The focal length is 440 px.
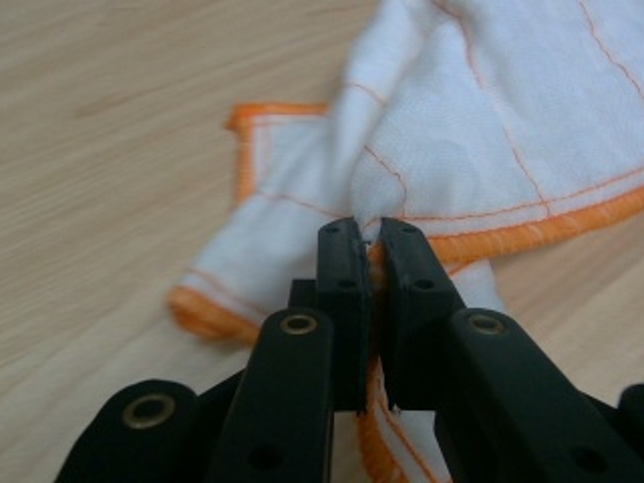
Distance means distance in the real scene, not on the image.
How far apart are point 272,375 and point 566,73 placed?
0.12 meters

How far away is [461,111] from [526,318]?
68 mm

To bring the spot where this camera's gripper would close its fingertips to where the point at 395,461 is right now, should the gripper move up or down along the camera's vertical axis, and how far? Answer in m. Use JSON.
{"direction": "down", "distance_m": 0.038}

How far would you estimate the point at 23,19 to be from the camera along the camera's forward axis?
0.22 metres

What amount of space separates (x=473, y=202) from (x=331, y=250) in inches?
1.57

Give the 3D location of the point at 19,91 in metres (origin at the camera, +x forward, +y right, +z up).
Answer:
(0.195, -0.135, 0.067)

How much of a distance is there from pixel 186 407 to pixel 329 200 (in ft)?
0.26

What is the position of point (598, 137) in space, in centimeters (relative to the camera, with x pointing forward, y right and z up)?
(11.6, 7.5, 2.8)

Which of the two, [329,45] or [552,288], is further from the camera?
[329,45]

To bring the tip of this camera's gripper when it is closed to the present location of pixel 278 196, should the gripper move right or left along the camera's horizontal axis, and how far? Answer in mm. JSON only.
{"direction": "left", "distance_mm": 24}

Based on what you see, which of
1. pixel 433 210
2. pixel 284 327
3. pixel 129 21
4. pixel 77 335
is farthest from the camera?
pixel 129 21

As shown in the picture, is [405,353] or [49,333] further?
[49,333]

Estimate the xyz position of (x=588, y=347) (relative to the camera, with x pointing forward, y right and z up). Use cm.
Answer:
(13.1, 8.1, -3.2)

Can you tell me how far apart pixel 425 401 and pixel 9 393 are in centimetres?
12.5

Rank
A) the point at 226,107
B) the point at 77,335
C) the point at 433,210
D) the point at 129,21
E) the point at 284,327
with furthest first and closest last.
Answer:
the point at 129,21 → the point at 226,107 → the point at 77,335 → the point at 433,210 → the point at 284,327

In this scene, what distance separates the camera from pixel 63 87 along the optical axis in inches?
7.67

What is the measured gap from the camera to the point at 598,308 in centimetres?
13.6

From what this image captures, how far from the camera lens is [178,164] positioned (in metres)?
0.17

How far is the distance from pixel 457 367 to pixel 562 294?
0.09 meters

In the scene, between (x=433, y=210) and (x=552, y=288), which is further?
(x=552, y=288)

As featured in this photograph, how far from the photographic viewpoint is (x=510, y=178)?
108mm

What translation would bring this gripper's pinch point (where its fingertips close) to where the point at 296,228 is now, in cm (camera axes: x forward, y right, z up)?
(1.5, -1.8, 1.1)

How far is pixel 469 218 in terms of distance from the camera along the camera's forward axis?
102 millimetres

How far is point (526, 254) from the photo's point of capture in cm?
14.6

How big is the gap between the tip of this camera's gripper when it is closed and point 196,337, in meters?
0.06

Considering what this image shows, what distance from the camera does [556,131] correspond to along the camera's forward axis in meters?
0.12

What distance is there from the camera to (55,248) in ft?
0.51
